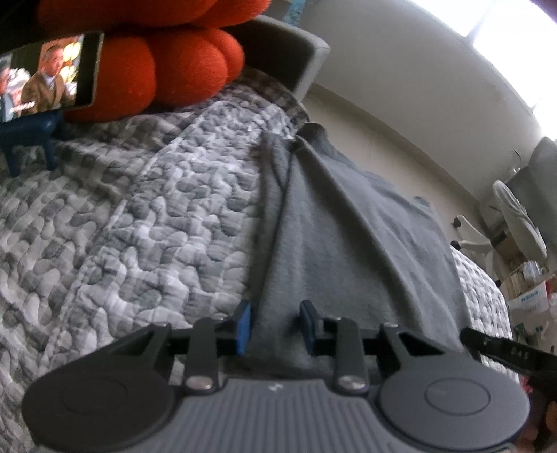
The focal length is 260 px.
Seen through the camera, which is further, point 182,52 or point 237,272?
point 182,52

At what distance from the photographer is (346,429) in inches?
1.73

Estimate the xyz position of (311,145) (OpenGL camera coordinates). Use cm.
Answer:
(4.5, 12.3, -30.4)

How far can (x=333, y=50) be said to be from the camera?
4.915 ft

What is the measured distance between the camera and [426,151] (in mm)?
1807

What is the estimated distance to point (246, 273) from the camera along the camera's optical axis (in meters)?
0.189

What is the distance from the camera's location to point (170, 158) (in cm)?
22.1

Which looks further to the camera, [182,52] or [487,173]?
[487,173]

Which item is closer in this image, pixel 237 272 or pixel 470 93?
pixel 237 272

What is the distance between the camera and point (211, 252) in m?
0.189

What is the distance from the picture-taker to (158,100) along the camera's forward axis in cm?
26.4

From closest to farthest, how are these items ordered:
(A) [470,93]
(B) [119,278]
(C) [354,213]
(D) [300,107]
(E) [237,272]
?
(B) [119,278] < (E) [237,272] < (C) [354,213] < (D) [300,107] < (A) [470,93]

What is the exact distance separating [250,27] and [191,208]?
0.423 metres

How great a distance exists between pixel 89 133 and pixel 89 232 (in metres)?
0.146

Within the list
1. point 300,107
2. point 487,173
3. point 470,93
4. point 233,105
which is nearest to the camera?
point 233,105

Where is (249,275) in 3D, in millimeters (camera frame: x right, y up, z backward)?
(-19, -22, -188)

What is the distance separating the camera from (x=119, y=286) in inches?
5.92

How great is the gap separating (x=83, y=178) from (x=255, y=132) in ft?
0.759

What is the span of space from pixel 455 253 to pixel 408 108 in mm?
1806

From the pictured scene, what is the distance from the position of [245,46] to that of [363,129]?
5.104ft

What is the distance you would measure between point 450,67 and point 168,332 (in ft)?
7.317

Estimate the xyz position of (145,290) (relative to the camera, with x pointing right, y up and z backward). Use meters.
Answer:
(-0.086, -0.030, -0.155)

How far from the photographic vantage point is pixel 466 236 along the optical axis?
136.9cm
